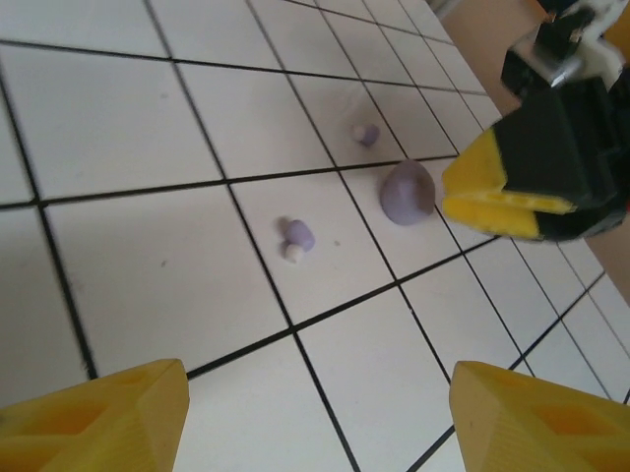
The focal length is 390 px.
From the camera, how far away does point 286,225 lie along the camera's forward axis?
0.834ft

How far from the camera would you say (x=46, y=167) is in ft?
0.62

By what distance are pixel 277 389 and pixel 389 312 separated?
0.335 ft

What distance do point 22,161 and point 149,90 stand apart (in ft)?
0.29

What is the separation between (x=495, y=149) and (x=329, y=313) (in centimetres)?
13.1

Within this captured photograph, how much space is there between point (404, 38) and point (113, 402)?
1.810ft

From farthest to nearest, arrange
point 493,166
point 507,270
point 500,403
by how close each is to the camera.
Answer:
point 507,270 → point 493,166 → point 500,403

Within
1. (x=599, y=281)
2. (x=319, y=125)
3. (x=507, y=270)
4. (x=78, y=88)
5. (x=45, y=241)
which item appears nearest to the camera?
(x=45, y=241)

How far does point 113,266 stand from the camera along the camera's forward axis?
0.18 m

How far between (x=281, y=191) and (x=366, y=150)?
0.11 meters

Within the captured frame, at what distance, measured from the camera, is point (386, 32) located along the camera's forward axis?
1.595 ft

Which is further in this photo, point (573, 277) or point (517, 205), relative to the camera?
point (573, 277)

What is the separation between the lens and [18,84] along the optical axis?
0.20 metres

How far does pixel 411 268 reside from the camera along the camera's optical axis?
303 millimetres

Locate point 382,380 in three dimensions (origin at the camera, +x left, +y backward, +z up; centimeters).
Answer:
(-4.3, -23.9, -8.7)

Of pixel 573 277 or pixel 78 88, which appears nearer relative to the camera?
pixel 78 88

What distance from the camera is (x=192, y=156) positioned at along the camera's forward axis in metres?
0.24

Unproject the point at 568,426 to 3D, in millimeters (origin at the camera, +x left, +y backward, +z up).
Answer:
(-44, -67, -33)

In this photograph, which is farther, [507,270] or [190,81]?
[507,270]

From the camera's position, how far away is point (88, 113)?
8.43 inches

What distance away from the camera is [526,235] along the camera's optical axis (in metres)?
0.26

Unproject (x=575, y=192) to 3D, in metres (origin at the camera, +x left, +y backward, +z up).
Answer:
(-0.121, -0.178, 0.021)

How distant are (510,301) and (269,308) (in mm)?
249
